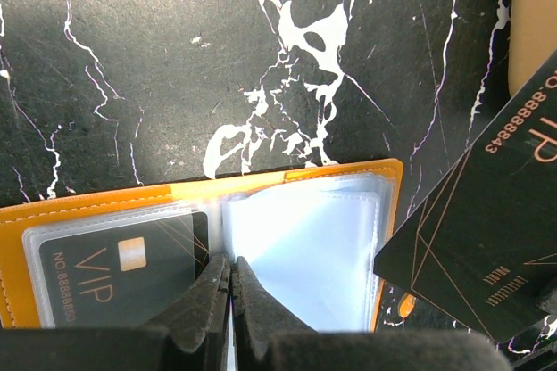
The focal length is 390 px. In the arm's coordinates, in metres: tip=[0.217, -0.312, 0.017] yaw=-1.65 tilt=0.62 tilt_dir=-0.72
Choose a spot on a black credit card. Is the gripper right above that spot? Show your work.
Black credit card: at (513, 225)
Spot straight below the gripper: (225, 260)
Offset right in the image ≈ 0.065 m
Offset up in the image ≈ 0.029 m
Image right, in the arm's axes = (cos(yaw), sin(yaw)) = (cos(-1.65), sin(-1.65)) = (-0.079, -0.997)
Image up, in the arm's axes = (-sin(yaw), cos(yaw)) = (0.997, -0.079)
Move = offset right × image right + offset up × image up = 0.065 × (-0.079, -0.997) + 0.029 × (0.997, -0.079) = (0.024, -0.067) m
Goal = tip + move = (0.217, -0.312) + (0.024, -0.067) = (0.241, -0.379) m
Length of the move = √(0.024² + (-0.067)²) = 0.071 m
Lined up (within 0.02 m)? 0.071 ≥ 0.02, so no
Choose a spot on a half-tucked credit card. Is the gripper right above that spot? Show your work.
Half-tucked credit card: at (117, 263)
Spot straight below the gripper: (225, 260)
Offset right in the image ≈ -0.041 m
Offset up in the image ≈ 0.011 m
Image right, in the arm's axes = (cos(yaw), sin(yaw)) = (cos(-1.65), sin(-1.65)) = (-0.079, -0.997)
Image up, in the arm's axes = (-sin(yaw), cos(yaw)) = (0.997, -0.079)
Move = offset right × image right + offset up × image up = -0.041 × (-0.079, -0.997) + 0.011 × (0.997, -0.079) = (0.014, 0.040) m
Goal = tip + move = (0.217, -0.312) + (0.014, 0.040) = (0.231, -0.272) m
Length of the move = √(0.014² + 0.040²) = 0.042 m
Lined up (within 0.02 m)? 0.042 ≥ 0.02, so no
